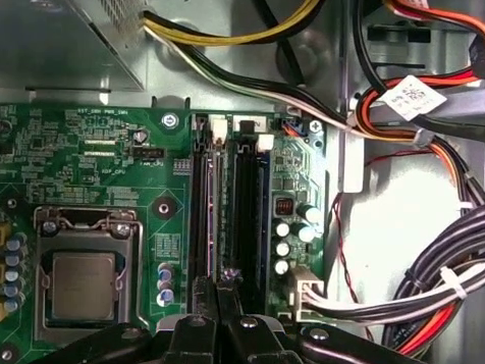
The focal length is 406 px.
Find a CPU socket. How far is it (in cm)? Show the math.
Position in the image: (86, 278)
Endpoints: (36, 275), (141, 275)
Size in pixels = 141 - 36 = 105 px
Actual size ≈ 5.0 cm
Distance from the camera = focal length * actual size / size in pixels = 406 * 5.0 / 105 = 19.3 cm
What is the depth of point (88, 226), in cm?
19.6
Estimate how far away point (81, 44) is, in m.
0.104
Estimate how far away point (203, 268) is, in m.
0.193
